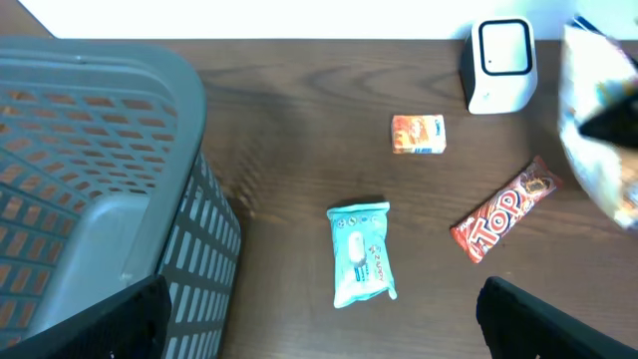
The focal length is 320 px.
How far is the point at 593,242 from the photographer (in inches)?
16.71

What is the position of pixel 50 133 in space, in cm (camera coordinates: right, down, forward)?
(-27.1, -4.8, 32.0)

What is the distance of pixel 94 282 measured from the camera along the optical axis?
425 millimetres

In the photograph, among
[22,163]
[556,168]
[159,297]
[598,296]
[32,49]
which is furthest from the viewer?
[556,168]

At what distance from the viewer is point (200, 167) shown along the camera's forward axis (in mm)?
252

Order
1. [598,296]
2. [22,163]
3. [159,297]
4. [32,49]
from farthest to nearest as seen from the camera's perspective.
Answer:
[598,296]
[22,163]
[32,49]
[159,297]

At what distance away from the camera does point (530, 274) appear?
414 millimetres

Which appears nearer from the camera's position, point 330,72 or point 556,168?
point 556,168

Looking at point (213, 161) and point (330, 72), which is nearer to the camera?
point (213, 161)

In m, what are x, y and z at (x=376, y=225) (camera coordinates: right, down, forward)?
(0.071, 0.058, 0.418)

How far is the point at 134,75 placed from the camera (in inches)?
8.87

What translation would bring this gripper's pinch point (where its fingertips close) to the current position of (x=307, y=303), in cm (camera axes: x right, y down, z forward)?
(-1.7, 12.4, 32.1)

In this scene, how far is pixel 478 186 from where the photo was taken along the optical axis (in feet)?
1.525

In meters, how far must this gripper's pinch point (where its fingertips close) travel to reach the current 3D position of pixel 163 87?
0.188

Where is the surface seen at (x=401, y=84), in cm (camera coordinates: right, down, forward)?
(13.5, -16.3, 54.6)

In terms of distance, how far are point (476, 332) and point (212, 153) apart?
445 mm

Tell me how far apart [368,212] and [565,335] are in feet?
1.194

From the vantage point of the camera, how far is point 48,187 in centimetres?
38.9

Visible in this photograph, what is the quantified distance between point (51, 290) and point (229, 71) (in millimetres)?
420

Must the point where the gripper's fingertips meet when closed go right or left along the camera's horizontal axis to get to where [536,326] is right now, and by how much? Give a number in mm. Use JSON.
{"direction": "right", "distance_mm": 49}

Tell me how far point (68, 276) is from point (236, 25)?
47.8cm

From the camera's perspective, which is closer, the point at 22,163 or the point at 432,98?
the point at 22,163

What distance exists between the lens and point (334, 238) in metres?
0.425

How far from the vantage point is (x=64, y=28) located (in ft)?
2.051

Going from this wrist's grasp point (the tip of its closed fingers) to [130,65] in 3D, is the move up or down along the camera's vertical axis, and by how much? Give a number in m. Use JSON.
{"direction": "up", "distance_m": 0.113}

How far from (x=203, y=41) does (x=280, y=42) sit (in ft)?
0.489

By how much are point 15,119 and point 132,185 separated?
0.146m
